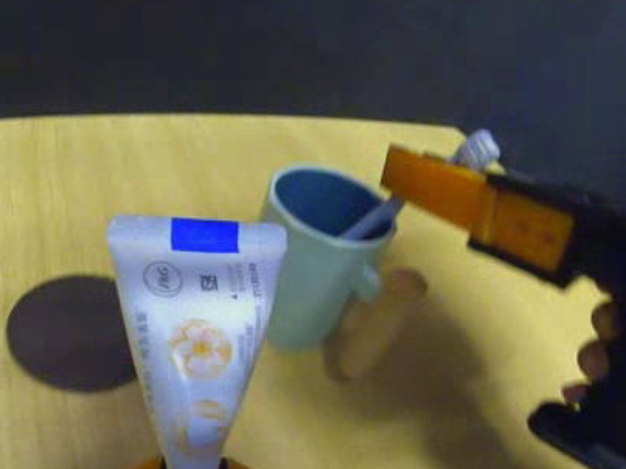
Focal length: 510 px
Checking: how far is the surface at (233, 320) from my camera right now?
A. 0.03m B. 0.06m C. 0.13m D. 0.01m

C

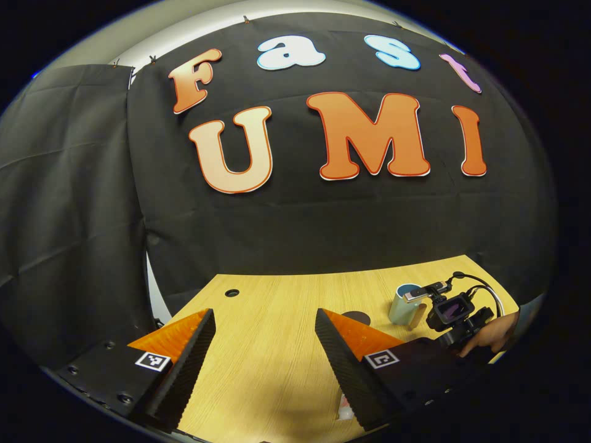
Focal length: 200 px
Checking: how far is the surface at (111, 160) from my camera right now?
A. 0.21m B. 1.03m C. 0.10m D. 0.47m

D

